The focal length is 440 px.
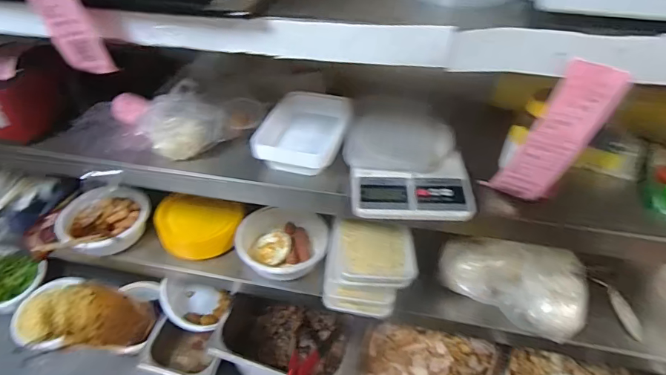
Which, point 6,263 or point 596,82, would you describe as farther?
point 6,263

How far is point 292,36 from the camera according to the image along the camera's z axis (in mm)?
479

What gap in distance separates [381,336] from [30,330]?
2.425 feet

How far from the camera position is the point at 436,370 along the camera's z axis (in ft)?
2.842

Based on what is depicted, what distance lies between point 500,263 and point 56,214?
0.823 m

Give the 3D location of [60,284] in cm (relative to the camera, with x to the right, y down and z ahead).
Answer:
(-63.2, 22.3, 97.2)

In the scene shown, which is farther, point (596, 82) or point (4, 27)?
point (4, 27)

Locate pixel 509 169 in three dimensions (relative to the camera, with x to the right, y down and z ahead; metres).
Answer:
(0.206, -0.021, 0.538)

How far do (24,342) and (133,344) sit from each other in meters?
0.211

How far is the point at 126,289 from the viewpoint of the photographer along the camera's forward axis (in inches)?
38.02

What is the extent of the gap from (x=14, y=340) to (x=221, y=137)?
0.631 m

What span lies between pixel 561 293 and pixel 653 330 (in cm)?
26.1

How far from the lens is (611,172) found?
65.0 centimetres

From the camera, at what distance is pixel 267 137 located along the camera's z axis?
65.6 cm

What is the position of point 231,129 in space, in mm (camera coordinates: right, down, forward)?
(-164, -92, 695)

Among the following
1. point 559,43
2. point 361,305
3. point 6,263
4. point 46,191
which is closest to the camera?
point 559,43

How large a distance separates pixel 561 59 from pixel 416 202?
23.4 centimetres

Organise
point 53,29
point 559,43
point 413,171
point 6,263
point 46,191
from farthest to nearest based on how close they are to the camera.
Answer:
point 6,263
point 46,191
point 413,171
point 53,29
point 559,43

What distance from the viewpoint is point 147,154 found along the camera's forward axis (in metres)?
0.657

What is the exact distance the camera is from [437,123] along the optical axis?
67.9 centimetres

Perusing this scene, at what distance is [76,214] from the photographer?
0.833 meters

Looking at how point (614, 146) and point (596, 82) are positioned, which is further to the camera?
point (614, 146)

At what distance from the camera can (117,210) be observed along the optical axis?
0.881 meters
